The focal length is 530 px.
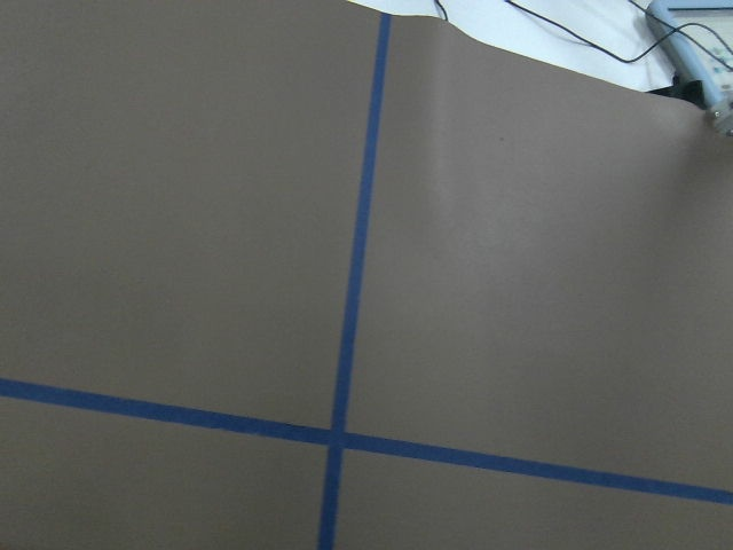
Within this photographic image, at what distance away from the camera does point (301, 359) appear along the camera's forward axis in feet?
1.17

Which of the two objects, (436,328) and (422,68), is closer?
(436,328)

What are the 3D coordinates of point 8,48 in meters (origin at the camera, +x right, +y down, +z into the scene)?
(-0.265, -0.169, 0.390)

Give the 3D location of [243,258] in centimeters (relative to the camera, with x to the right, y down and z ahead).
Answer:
(-8.7, -1.4, 37.3)

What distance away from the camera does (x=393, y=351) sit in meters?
0.38

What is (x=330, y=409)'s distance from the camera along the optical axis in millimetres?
348

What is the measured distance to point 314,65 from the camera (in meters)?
0.46

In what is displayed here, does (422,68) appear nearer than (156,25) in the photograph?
No

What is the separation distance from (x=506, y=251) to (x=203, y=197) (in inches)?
9.45

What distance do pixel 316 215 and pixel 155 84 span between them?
0.16m

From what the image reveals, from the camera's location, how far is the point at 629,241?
0.47 m

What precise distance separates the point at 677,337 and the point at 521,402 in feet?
0.54

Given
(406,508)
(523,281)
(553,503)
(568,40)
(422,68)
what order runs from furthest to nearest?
(568,40)
(422,68)
(523,281)
(553,503)
(406,508)

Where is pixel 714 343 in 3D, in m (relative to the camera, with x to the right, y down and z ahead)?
(0.296, 0.055, 0.452)

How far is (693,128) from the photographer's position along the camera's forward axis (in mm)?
559

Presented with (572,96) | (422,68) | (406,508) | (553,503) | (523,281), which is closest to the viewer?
(406,508)

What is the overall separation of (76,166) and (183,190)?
0.07 m

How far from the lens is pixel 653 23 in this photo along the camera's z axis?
77.7 cm

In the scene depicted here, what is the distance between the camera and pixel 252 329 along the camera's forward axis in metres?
0.35

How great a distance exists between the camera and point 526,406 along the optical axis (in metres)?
0.39

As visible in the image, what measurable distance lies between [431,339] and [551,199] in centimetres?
18.2

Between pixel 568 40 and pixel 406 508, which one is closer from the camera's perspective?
pixel 406 508

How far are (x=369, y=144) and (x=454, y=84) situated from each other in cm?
11.7
